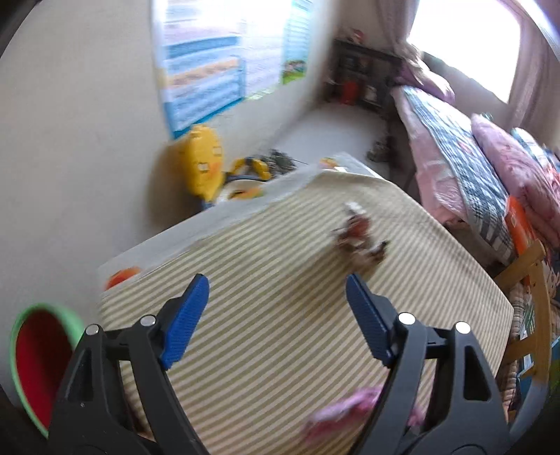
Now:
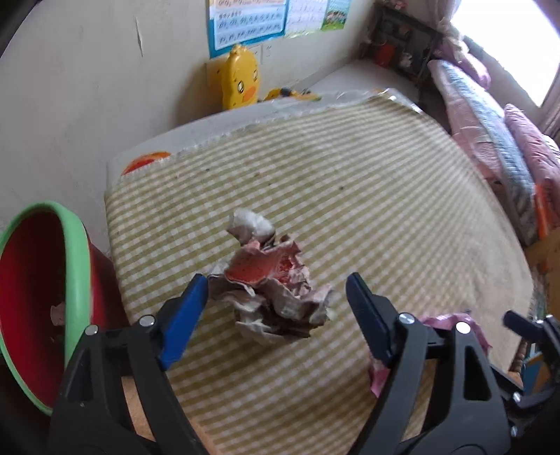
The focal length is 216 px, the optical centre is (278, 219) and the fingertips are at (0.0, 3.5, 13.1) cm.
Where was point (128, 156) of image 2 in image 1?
[110, 269]
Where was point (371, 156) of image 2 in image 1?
[311, 248]
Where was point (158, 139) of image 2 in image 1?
[130, 253]
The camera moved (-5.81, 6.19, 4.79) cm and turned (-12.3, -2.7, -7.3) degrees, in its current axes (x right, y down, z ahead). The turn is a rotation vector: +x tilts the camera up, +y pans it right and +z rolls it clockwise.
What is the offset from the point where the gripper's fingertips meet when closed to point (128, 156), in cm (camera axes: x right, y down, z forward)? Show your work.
Same point in image 1: (110, 269)
Lens distortion: too large to triangulate
Depth ≈ 20.0 cm
Right of the camera ≈ -17.5 cm
Down from the camera ≈ -7.3 cm
Offset = (right, down, depth) - fingertips = (-17.5, -7.3, 20.0) - (0.0, 3.5, 13.1) = (-17.5, -10.8, 6.9) cm
Between the fingers? no
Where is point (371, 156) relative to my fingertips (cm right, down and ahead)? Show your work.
Same point in image 1: (311, 248)
Lens distortion: too large to triangulate
Depth ≈ 23.2 cm
Right of the camera ≈ 11.1 cm
Down from the camera ≈ -7.6 cm
Offset = (right, down, depth) - fingertips = (11.1, -7.6, 23.2) - (0.0, 3.5, 13.1) = (11.1, -11.1, 10.1) cm
Between the fingers? no
